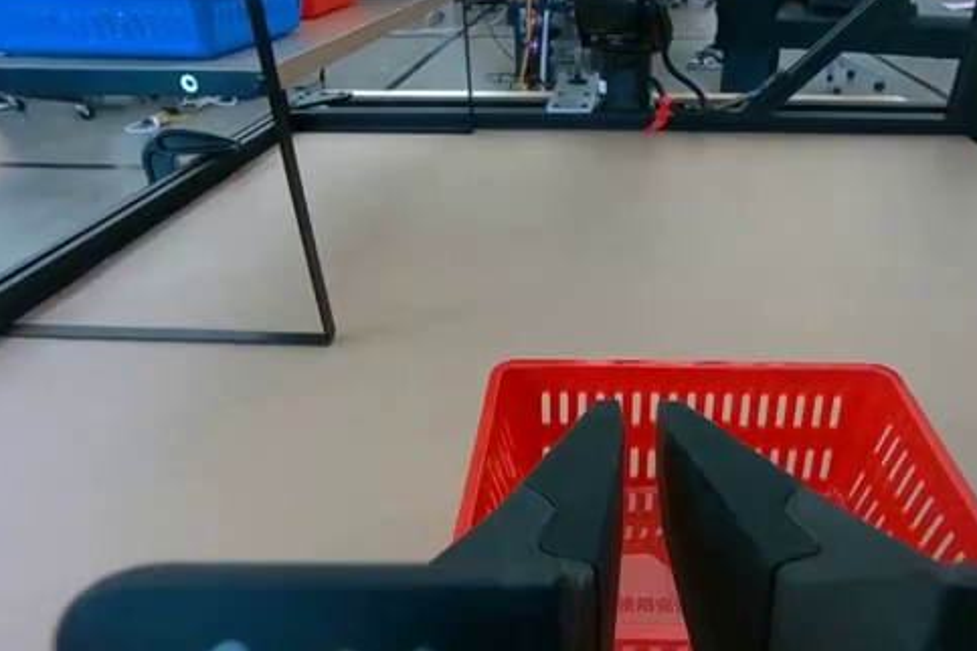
The gap between the jaw tips and the red basket seen at (832, 419) is about 0.173 m.
The left/right displacement of the blue basket seen at (19, 23) relative to the tool tip is 0.309 m left.
Ignoring sideways offset, the blue basket seen at (19, 23) is ahead of the fingertips along the gripper's axis by 0.279 m.
